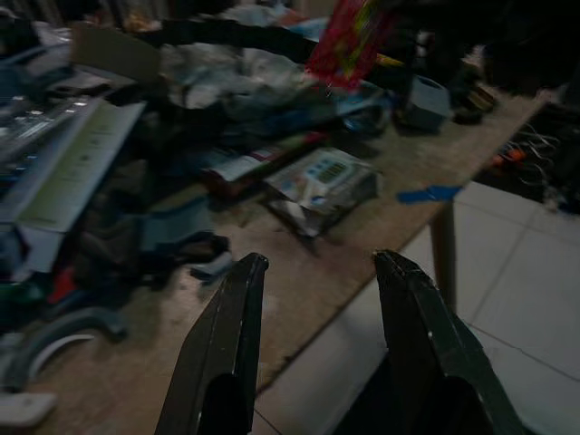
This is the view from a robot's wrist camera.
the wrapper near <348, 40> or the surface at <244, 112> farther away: The surface at <244, 112>
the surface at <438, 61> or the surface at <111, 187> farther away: The surface at <438, 61>
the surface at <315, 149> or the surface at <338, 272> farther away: The surface at <315, 149>
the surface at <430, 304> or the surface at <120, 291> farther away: The surface at <120, 291>
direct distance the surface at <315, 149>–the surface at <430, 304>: 309 mm
